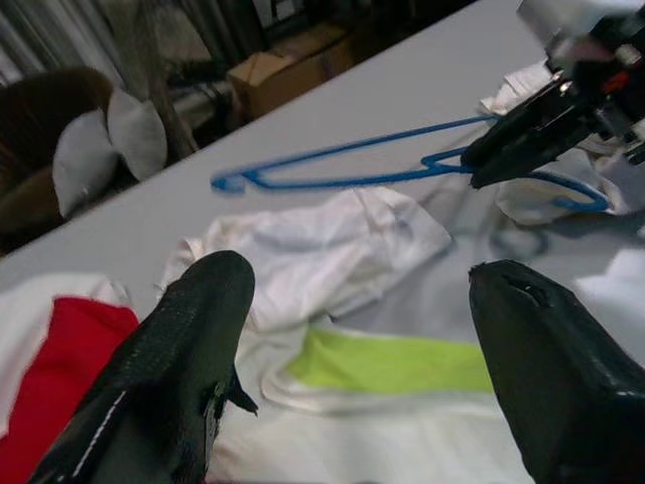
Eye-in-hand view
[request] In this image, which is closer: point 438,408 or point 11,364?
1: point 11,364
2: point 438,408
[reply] 2
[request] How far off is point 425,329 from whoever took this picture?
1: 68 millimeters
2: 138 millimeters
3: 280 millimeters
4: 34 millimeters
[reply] 3
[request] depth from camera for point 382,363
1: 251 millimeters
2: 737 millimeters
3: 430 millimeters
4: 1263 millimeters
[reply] 1
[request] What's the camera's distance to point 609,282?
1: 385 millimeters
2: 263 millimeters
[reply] 2
